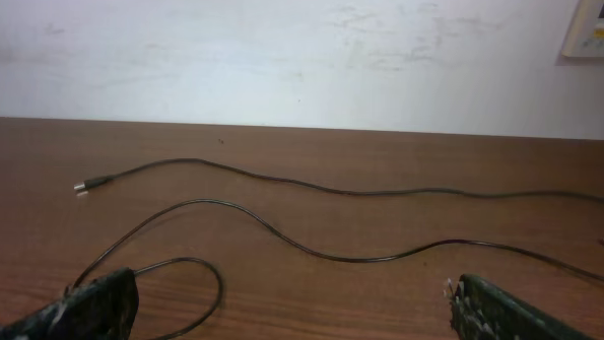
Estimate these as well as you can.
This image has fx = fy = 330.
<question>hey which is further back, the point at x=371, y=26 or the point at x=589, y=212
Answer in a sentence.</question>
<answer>Depth comparison of the point at x=371, y=26 and the point at x=589, y=212: the farther is the point at x=371, y=26.</answer>
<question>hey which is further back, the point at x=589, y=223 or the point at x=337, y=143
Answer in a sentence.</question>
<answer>Depth comparison of the point at x=589, y=223 and the point at x=337, y=143: the farther is the point at x=337, y=143.</answer>
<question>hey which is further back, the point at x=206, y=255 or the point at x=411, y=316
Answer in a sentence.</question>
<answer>Depth comparison of the point at x=206, y=255 and the point at x=411, y=316: the farther is the point at x=206, y=255.</answer>
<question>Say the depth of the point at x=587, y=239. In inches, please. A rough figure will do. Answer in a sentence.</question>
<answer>The point at x=587, y=239 sits 14 inches from the camera.</answer>
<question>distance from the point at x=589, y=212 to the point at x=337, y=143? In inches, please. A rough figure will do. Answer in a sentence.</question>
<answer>Between the point at x=589, y=212 and the point at x=337, y=143, the distance is 14 inches.</answer>
